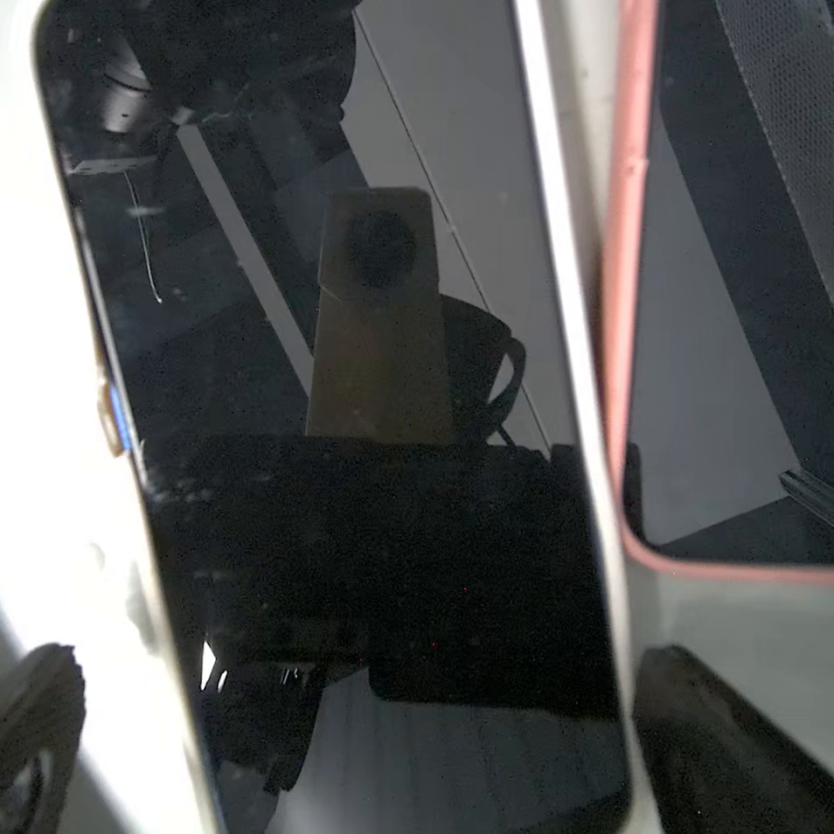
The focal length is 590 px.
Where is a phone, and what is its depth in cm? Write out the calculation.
Position in the image: (295, 69)
Endpoints: (114, 424), (587, 344)
Apparent size = sqrt((587 - 114)**2 + (424 - 344)**2) = 480 px
Actual size ~ 8.0 cm
Depth = focal length * actual size / apparent size = 590 * 8.0 / 480 = 9.8 cm
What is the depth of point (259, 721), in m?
0.103
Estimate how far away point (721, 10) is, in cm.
8.4
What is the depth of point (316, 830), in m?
0.103
